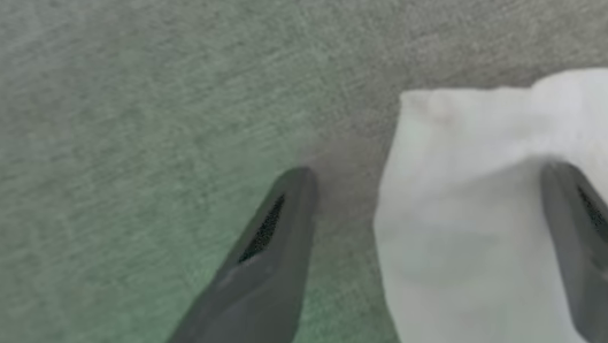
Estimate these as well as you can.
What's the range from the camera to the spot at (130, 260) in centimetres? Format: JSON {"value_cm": 11.6}
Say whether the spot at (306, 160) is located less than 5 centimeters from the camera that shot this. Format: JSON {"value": false}
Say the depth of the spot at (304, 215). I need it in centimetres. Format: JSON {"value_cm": 9.5}
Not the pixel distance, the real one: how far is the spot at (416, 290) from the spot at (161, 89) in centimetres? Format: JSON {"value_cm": 6.1}
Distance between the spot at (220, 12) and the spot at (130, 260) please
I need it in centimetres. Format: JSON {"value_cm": 5.0}
